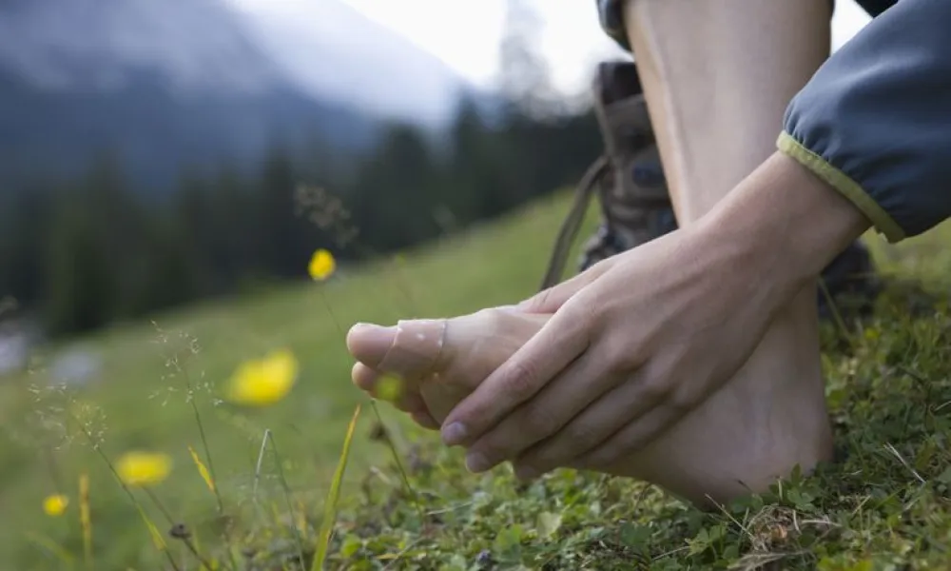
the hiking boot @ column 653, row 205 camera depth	75.6 centimetres.
